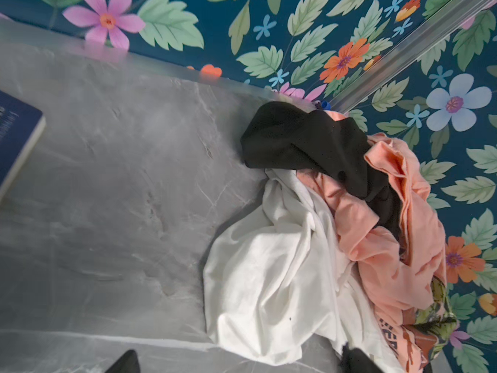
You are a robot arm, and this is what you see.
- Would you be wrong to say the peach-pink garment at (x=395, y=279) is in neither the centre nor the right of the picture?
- yes
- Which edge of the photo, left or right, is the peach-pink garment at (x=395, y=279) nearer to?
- right
